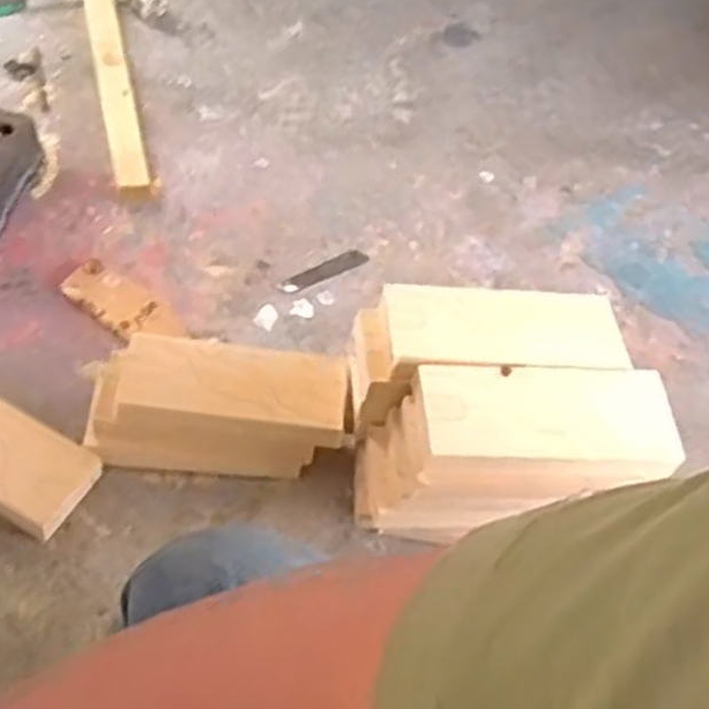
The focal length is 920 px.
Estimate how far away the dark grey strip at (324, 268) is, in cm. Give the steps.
Opposite edges: (283, 291), (366, 253)
Real size ≈ 9.0 cm
Apparent size = sqrt((366 - 283)^2 + (291 - 253)^2) = 91 px
Depth = focal length * real size / apparent size = 920 * 9.0 / 91 = 91.0 cm
